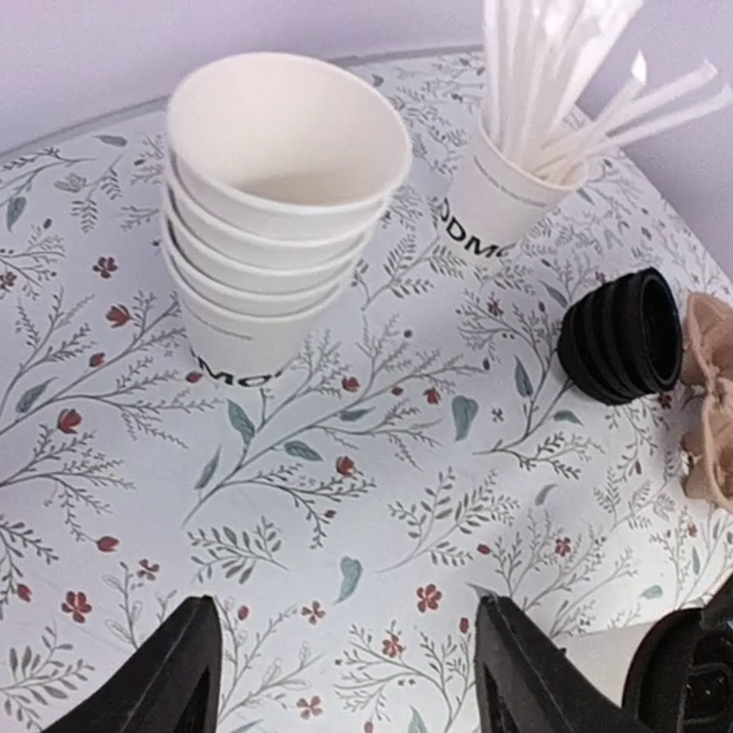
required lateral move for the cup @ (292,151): Left.
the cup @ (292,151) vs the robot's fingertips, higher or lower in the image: Higher.
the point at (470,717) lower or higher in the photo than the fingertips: Lower.
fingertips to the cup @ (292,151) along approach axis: 0.158 m.
